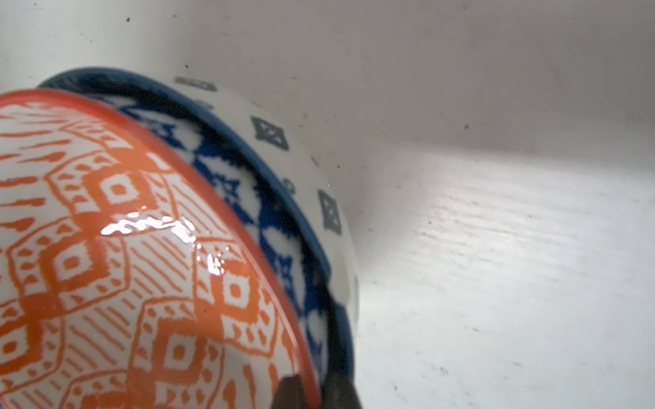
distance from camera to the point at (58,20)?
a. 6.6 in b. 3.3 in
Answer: a.
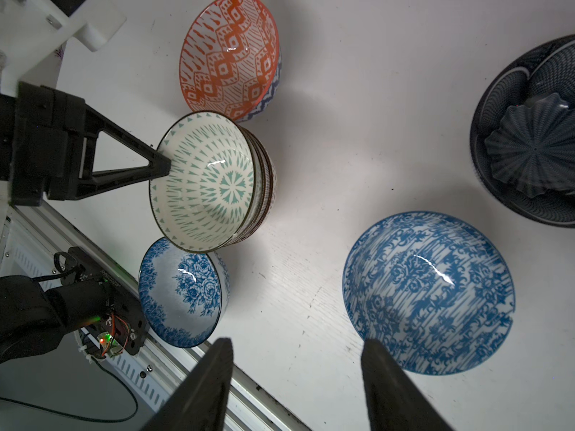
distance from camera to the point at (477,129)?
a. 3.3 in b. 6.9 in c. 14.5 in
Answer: b.
